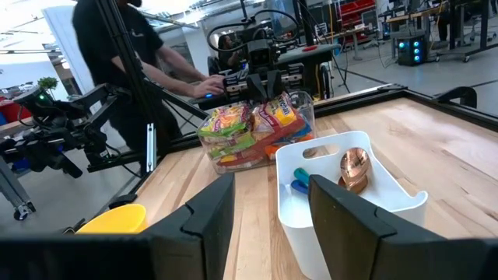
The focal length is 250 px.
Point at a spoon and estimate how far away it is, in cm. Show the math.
Location: (355, 160)
Edges: (341, 168), (366, 171)
Size in pixels = sqrt((366 - 341)^2 + (171 - 168)^2) = 25 px
Physical size ≈ 3.5 cm
Depth = focal length * physical size / size in pixels = 250 * 3.5 / 25 = 35.0 cm
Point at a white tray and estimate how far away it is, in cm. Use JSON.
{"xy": [384, 193], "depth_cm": 33.7}
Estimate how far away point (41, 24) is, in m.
3.849
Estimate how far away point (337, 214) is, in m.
0.079
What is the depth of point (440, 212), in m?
0.308
